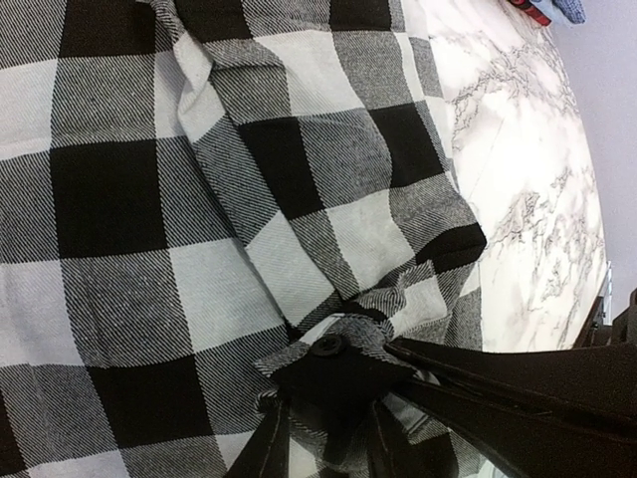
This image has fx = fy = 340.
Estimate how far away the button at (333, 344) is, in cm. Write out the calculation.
Physical size ≈ 1.3 cm
Endpoints: (310, 348), (347, 342)
Size in pixels = sqrt((347 - 310)^2 + (348 - 342)^2) = 37 px
Depth = focal length * physical size / size in pixels = 340 * 1.3 / 37 = 11.9 cm
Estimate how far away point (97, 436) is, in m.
0.090
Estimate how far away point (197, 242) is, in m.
0.114
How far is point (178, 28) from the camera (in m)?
0.087
